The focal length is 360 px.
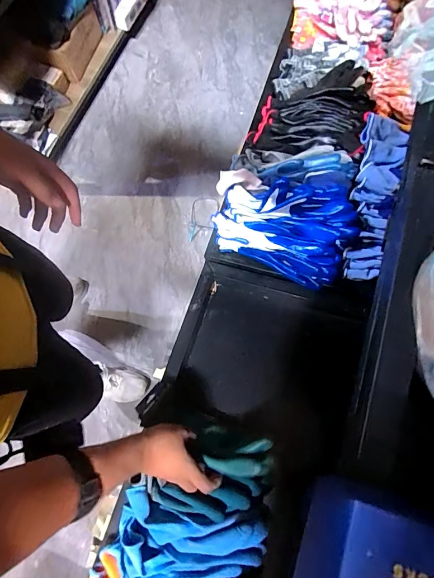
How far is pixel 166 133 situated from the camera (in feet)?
5.338

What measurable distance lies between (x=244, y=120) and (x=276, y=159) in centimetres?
106.9

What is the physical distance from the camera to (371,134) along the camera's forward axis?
0.680 meters

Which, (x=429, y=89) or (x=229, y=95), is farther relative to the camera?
(x=229, y=95)

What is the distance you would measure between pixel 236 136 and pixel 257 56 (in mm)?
482

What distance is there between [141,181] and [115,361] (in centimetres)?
75.8

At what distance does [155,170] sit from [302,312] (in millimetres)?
1095

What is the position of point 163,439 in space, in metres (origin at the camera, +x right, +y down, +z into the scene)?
(-0.072, 0.204, 0.485)

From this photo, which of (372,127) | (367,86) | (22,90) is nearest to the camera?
(372,127)

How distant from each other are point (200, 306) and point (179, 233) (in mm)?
862

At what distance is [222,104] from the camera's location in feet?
5.574

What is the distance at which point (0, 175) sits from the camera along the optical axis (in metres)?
0.403

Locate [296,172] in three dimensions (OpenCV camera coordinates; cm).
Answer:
(14.9, -21.9, 67.3)

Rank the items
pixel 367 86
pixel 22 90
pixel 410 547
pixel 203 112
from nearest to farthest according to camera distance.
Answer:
pixel 410 547
pixel 367 86
pixel 22 90
pixel 203 112

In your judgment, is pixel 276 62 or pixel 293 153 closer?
pixel 293 153

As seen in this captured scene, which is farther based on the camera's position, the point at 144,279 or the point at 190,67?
the point at 190,67

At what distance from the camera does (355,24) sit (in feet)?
2.606

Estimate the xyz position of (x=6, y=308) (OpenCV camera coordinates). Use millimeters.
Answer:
(-266, 24, 453)

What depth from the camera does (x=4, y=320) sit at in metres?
0.441

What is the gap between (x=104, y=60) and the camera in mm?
1644

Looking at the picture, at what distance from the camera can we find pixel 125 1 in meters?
1.610

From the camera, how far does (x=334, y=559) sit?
18.2 cm

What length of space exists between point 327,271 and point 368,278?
0.094 m
